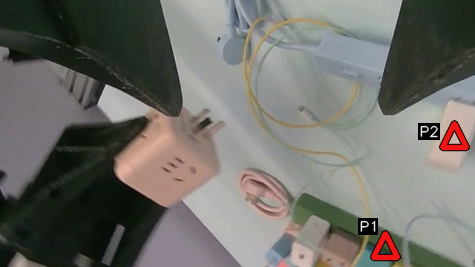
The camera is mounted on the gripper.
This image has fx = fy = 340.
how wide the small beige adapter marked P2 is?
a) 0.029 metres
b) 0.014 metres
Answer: a
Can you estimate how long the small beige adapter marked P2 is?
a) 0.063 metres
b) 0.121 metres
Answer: a
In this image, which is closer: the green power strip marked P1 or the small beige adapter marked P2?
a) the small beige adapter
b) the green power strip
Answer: a
